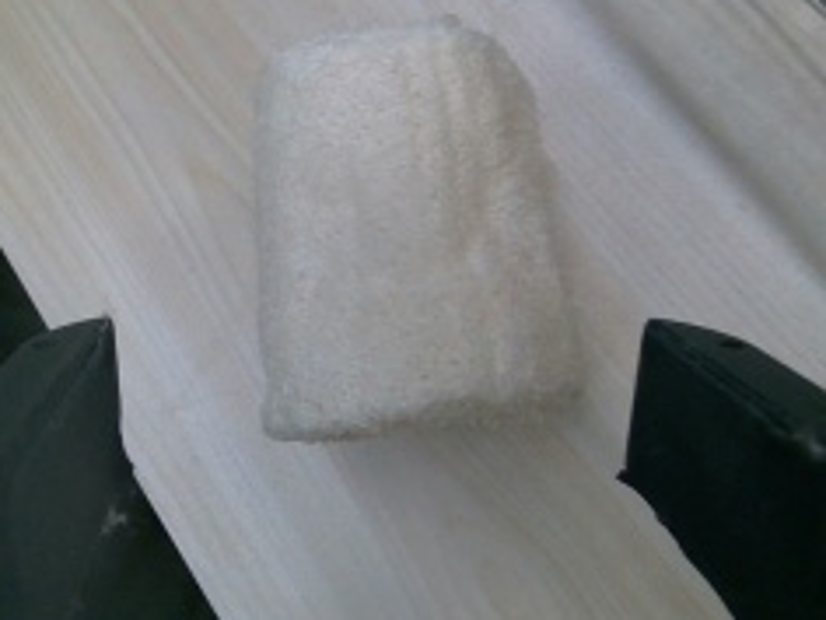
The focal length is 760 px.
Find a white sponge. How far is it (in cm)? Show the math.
Position in the image: (414, 302)
Edges: (372, 32), (423, 421)
Span in pixels = sqrt((423 - 372)**2 + (421 - 32)**2) = 392 px
True span ~ 7.5 cm
Depth = focal length * true span / span in pixels = 760 * 7.5 / 392 = 14.5 cm
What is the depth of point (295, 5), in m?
0.214
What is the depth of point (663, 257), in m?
0.173
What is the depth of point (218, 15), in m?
0.224
